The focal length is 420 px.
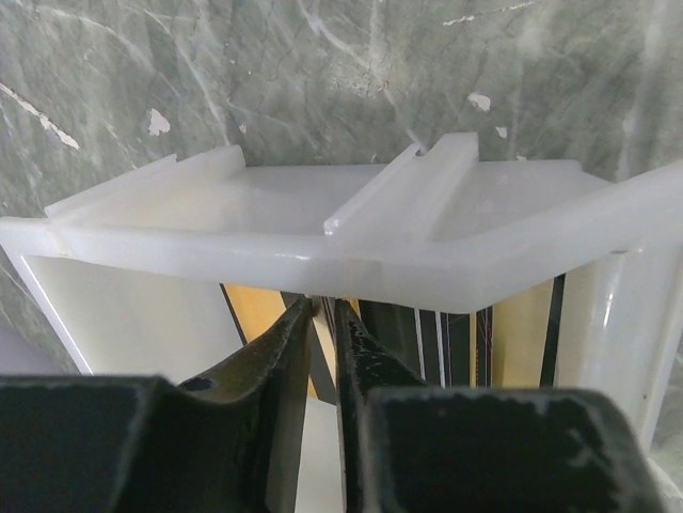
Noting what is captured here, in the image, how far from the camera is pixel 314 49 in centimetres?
13.5

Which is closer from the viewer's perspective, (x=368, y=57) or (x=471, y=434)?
(x=471, y=434)

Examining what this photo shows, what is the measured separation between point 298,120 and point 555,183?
89 mm

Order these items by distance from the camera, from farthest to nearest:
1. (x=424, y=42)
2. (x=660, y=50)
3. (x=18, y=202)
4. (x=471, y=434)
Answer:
1. (x=18, y=202)
2. (x=424, y=42)
3. (x=660, y=50)
4. (x=471, y=434)

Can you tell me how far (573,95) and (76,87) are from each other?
20.7 cm

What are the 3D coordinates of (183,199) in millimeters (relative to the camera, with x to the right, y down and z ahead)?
(-50, -19, 132)

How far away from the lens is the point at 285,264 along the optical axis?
0.258 ft

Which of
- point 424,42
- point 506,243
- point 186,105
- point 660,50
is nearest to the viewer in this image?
point 506,243

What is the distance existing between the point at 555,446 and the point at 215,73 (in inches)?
6.46

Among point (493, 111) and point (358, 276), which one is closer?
point (358, 276)

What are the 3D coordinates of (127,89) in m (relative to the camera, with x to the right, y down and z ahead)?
(-0.093, -0.074, 0.180)

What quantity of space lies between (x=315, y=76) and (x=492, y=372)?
124 millimetres

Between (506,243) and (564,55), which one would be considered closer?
(506,243)

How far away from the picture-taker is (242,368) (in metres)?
0.084

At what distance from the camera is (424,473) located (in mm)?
29

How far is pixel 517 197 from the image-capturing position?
3.86 inches

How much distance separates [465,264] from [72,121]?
22.2 cm

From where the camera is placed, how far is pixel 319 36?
13.2 centimetres

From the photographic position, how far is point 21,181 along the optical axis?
0.848 ft

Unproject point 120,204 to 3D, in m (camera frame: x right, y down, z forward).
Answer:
(-0.062, -0.015, 0.118)

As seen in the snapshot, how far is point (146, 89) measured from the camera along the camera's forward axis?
175 mm

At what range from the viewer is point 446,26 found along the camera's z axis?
0.115 metres

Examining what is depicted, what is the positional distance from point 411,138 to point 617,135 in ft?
0.188
